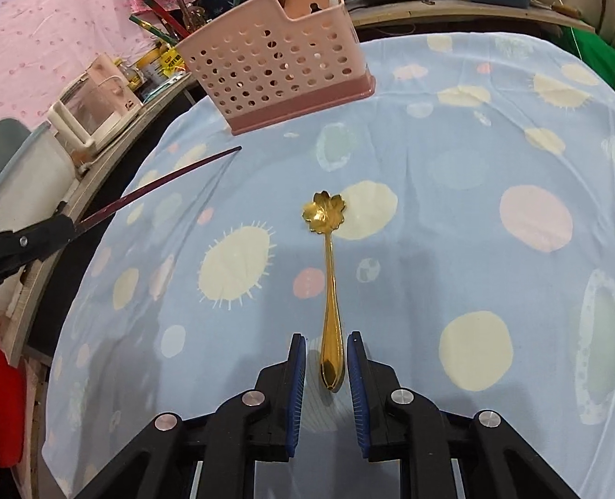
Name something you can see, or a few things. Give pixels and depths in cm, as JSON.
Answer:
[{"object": "flower-shaped bowl", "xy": [329, 276], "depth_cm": 15.9}, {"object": "blue spotted tablecloth", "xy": [486, 221], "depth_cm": 13.5}]

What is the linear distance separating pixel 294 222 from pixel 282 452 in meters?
0.152

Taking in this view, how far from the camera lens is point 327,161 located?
22.2 centimetres

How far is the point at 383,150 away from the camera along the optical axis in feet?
0.665

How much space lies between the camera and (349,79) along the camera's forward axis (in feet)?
0.853

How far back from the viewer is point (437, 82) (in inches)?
9.43

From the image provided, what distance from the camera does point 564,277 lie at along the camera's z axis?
0.319 ft

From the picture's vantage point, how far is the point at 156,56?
2.478 ft

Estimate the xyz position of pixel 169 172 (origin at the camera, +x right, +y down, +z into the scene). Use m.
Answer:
(-0.199, -0.113, 0.371)

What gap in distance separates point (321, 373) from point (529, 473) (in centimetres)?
10.1

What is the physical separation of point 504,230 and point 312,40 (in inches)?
9.51

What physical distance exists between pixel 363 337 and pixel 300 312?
0.129 feet

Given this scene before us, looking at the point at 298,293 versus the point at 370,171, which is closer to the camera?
the point at 298,293

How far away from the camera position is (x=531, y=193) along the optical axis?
0.425 ft

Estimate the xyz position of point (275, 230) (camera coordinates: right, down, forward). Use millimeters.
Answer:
(-22, -13, 199)

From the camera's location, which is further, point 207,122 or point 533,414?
point 207,122

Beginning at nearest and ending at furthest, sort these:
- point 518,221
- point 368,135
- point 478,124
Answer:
1. point 518,221
2. point 478,124
3. point 368,135

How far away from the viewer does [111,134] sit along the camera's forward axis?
1.806ft
